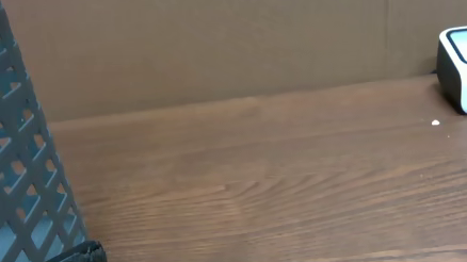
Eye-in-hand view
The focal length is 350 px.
Looking at the image, how far left or right of the fingertips is the grey basket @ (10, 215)?
Answer:
15.7 cm to the left
Along the approach axis only, how far from the fingertips to the grey basket?
Answer:
8.6 cm
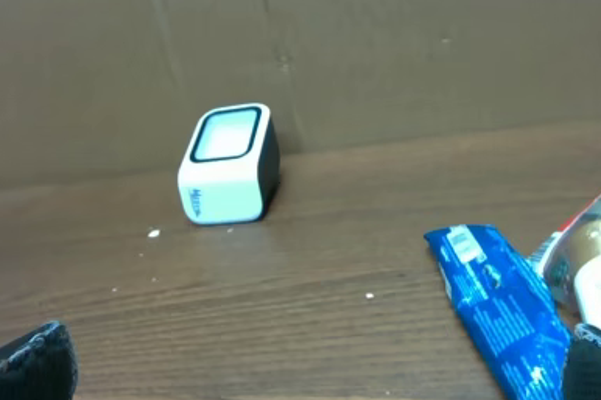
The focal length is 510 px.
Looking at the image, how far left or right of the fingertips is the blue packet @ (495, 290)?
Answer:
11.4 cm to the right
Along the approach axis only, how far from the fingertips to the blue packet?
Answer:
19.0 cm
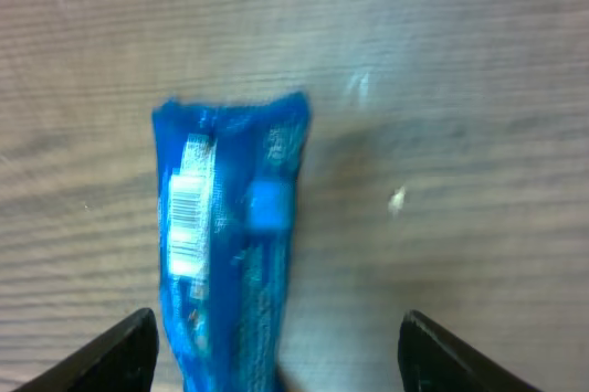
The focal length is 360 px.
Looking at the image, how far left or right of the fingertips is the blue packet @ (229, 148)?
Answer:
1.6 cm to the left
Along the approach axis only, how far from the fingertips to the blue packet?
Answer:
4.6 cm
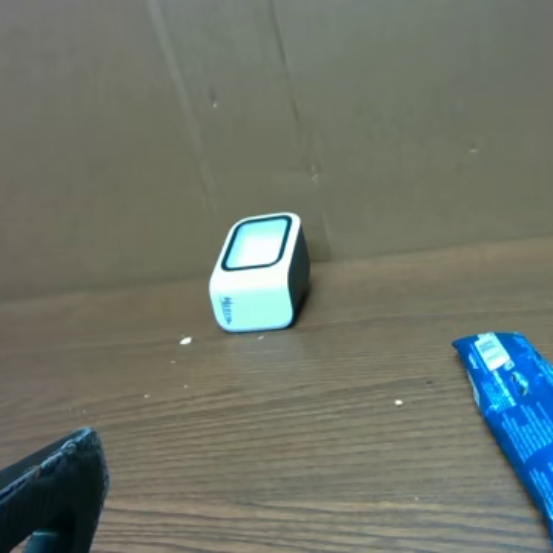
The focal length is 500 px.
Looking at the image, how far left or right of the fingertips is the blue packet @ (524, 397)?
Answer:
11.6 cm to the right
Along the approach axis only, how far from the fingertips to the blue packet?
Answer:
18.9 cm
